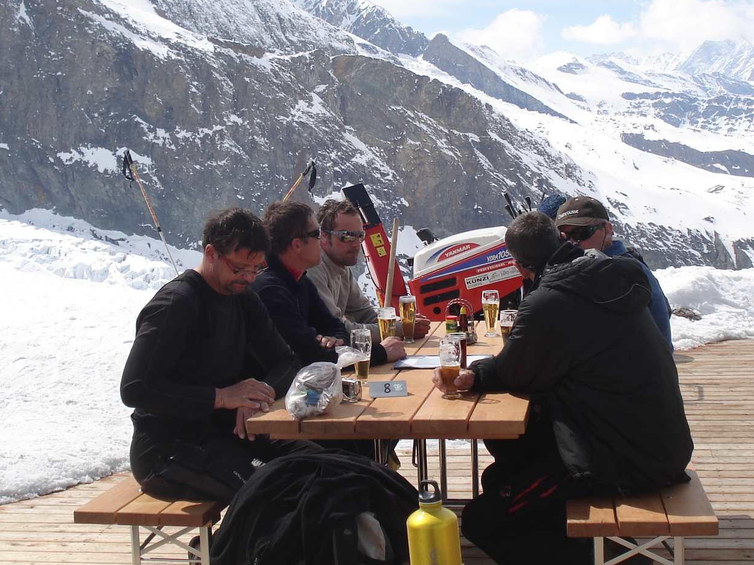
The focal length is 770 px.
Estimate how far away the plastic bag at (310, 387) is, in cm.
273.0
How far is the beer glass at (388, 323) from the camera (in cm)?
404.3
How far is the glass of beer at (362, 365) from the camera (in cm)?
328.9
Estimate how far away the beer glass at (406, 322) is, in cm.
435.2
